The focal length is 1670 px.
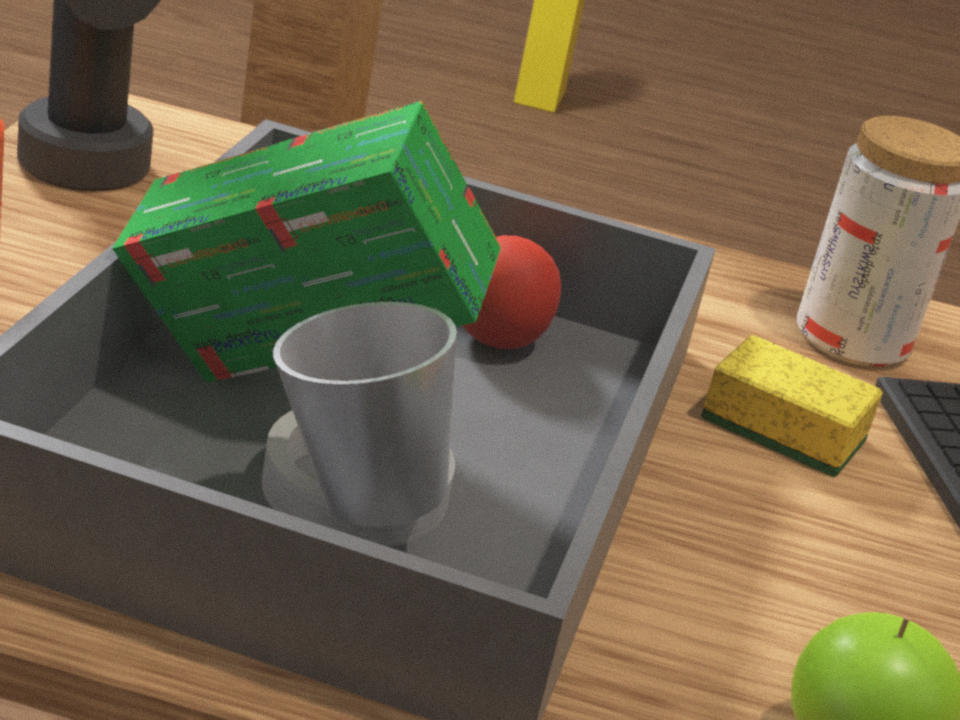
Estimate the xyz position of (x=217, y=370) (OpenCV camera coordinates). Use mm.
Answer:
(-144, 6, 920)

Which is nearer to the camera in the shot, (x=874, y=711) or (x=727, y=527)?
(x=874, y=711)

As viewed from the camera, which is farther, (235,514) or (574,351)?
(574,351)

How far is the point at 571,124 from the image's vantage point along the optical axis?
143.41 inches

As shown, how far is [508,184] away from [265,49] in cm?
110.0

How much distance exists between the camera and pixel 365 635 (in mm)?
721

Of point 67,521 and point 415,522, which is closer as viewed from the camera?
point 67,521

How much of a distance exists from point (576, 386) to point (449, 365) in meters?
0.245

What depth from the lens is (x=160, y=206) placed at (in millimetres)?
890

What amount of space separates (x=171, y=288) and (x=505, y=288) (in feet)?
0.660

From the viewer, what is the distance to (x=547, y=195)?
10.802 feet

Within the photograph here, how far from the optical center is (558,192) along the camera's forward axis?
10.874 feet

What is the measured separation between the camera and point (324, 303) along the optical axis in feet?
2.851

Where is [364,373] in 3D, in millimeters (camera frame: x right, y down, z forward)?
(-57, 7, 820)

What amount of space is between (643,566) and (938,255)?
1.099 feet

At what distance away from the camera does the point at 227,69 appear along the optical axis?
3.561m

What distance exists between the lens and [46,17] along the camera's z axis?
363.2cm
